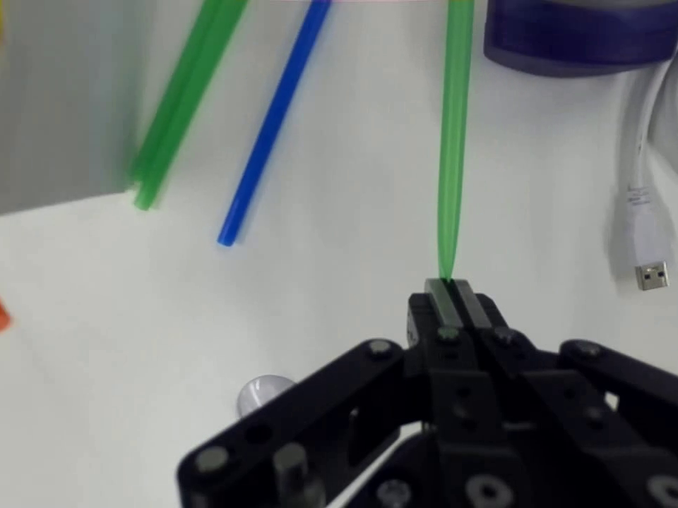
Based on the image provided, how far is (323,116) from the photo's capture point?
0.775ft

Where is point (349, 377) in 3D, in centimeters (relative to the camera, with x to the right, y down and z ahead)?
(0.3, 2.7, 10.7)

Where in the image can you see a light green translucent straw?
[454,127]

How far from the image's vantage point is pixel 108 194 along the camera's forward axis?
0.802 ft

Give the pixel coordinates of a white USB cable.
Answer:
[645,225]

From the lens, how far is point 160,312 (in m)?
0.279

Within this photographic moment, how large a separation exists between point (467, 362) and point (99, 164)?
0.640 ft

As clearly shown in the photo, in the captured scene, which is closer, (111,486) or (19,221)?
(19,221)

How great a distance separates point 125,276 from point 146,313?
24 millimetres

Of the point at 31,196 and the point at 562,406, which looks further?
the point at 31,196

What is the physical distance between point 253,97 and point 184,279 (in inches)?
4.19

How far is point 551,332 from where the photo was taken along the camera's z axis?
0.802 ft

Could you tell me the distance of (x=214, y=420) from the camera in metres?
0.292

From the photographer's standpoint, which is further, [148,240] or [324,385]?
[148,240]

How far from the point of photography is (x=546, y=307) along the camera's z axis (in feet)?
0.794

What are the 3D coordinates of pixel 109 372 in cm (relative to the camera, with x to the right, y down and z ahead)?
(-13.8, 7.1, 29.5)

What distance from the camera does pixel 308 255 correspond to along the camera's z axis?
0.256 m

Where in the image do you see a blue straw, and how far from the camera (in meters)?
(272,127), 0.239 meters

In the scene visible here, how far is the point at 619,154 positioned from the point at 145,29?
0.767ft

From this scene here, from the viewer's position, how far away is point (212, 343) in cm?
27.9

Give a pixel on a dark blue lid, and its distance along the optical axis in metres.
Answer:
(583, 39), 0.172 metres
